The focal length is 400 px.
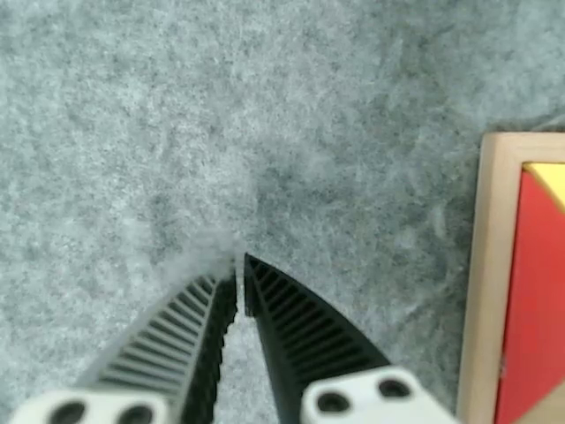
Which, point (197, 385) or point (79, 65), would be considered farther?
point (79, 65)

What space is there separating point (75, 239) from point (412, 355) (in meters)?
0.122

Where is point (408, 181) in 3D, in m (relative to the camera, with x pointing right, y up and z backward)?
(0.044, 0.009, -0.132)

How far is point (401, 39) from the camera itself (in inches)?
4.90

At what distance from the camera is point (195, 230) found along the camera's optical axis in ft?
0.431

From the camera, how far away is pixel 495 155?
0.115 metres

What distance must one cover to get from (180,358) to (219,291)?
2.5 centimetres

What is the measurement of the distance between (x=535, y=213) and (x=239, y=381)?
0.109m

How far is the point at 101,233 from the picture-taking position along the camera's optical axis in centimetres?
13.0

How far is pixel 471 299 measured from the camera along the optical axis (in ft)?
0.432

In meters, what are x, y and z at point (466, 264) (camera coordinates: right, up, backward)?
(0.066, -0.019, -0.138)

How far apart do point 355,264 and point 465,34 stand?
0.264ft

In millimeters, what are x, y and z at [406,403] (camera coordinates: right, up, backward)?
(23, -34, -70)

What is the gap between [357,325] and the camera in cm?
14.0

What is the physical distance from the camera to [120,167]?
0.416 ft

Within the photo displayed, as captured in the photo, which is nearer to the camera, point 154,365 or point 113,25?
point 154,365

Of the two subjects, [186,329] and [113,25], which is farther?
[113,25]

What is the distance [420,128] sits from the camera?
5.09 inches

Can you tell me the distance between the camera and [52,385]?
14.0cm

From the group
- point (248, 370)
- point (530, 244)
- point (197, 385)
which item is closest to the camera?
point (197, 385)

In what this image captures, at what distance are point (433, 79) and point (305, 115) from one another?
0.137 feet

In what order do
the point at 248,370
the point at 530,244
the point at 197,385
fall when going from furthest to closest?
the point at 248,370
the point at 530,244
the point at 197,385

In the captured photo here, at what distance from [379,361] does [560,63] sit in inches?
4.48
